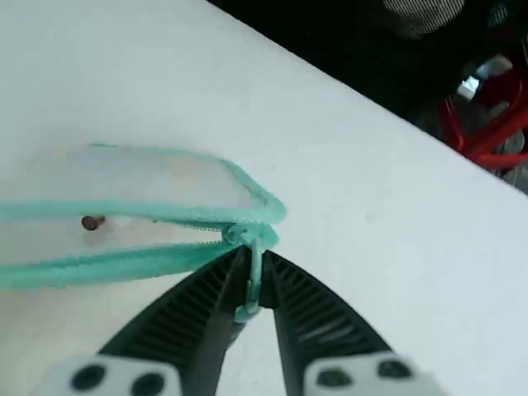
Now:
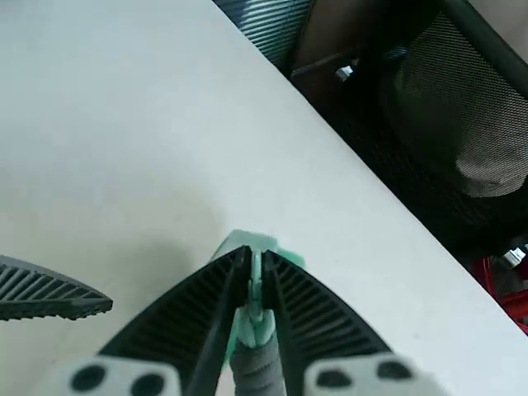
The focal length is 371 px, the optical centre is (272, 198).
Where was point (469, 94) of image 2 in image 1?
out of view
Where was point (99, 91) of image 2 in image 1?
out of view
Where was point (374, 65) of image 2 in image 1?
out of view
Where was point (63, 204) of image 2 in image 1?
out of view
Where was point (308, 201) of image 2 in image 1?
[210, 106]
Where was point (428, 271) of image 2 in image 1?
[372, 139]
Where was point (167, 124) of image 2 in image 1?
out of view
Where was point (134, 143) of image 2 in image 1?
out of view
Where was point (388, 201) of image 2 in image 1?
[309, 74]
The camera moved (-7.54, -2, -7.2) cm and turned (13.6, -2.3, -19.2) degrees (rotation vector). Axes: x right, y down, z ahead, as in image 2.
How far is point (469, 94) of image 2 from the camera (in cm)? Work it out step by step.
Same point in image 1: out of view, so can't triangulate
Depth by eye ≈ 61.0 cm
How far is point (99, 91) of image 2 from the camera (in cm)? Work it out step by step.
Same point in image 1: out of view, so can't triangulate
Depth by eye ≈ 44.7 cm
